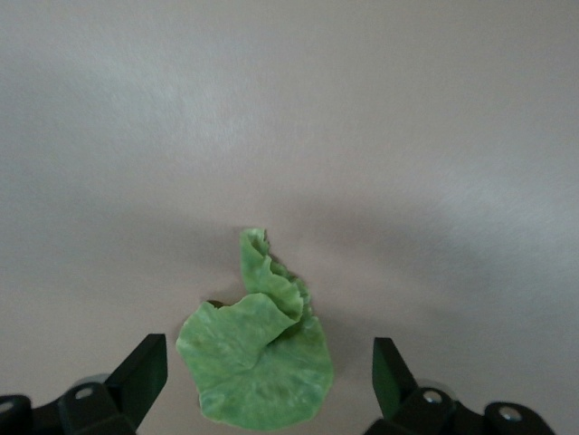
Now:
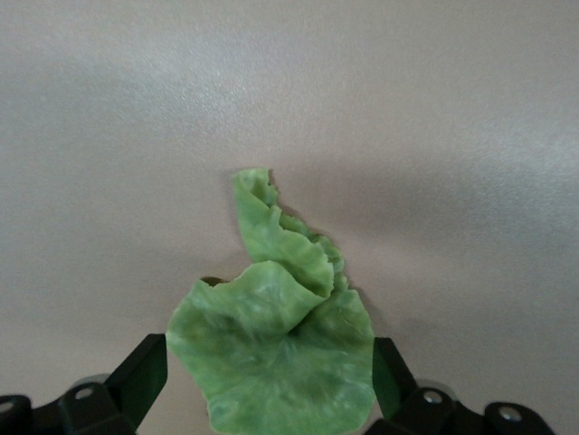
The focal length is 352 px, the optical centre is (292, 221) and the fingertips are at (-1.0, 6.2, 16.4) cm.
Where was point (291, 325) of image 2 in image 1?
[270, 339]
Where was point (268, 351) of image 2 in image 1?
[251, 356]
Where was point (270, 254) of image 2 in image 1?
[261, 288]
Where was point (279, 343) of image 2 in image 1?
[260, 352]
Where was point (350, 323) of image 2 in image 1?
[311, 340]
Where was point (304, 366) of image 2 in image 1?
[276, 369]
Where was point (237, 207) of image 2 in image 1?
[240, 254]
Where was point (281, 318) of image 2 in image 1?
[264, 333]
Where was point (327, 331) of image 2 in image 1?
[294, 344]
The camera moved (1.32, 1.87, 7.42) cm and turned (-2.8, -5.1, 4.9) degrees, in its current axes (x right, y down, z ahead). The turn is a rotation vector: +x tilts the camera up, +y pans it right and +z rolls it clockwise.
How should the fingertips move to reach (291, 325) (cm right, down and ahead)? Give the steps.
Same point in image 1: (270, 339)
Lens distortion: small
Corrected for the turn = (270, 339) rotated by (2.8, 5.1, -4.9) degrees = (311, 320)
Disparity in x = 311 - 291 = 20 px
Pixels from centre = 311 - 292 = 19 px
Depth = (focal length · move right - pixels from centre · move ahead) / disparity = (352 · 1.32 - 19 · 7.42) / 20 = (464.64 - 140.98) / 20 = 323.66 / 20 = 16.2 cm
Right of the camera = (x - centre x) · depth / focal length = (291 - 292) · 16.2 / 352 = 0.0 cm
Down from the camera = (y - centre y) · depth / focal length = (325 - 221) · 16.2 / 352 = 4.8 cm
From the fingertips = (right, down, depth) - fingertips = (0.0, 4.8, 16.2) - (-1.0, 6.2, 16.4) = (1.0, -1.4, -0.2) cm
Would the fingertips close on that exact spot? maybe
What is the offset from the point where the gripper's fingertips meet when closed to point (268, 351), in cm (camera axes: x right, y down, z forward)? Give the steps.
Same point in image 1: (251, 356)
Lens distortion: small
Corrected for the turn = (251, 356) rotated by (2.8, 5.1, -4.9) degrees = (294, 338)
Disparity in x = 294 - 268 = 26 px
Pixels from centre = 294 - 292 = 2 px
Depth = (focal length · move right - pixels from centre · move ahead) / disparity = (352 · 1.32 - 2 · 7.42) / 26 = (464.64 - 14.84) / 26 = 449.8 / 26 = 17.3 cm
Right of the camera = (x - centre x) · depth / focal length = (268 - 292) · 17.3 / 352 = -1.2 cm
Down from the camera = (y - centre y) · depth / focal length = (351 - 221) · 17.3 / 352 = 6.4 cm
From the fingertips = (right, down, depth) - fingertips = (-1.2, 6.4, 17.3) - (-1.0, 6.2, 16.4) = (-0.2, 0.2, 0.9) cm
Would the fingertips close on that exact spot? maybe
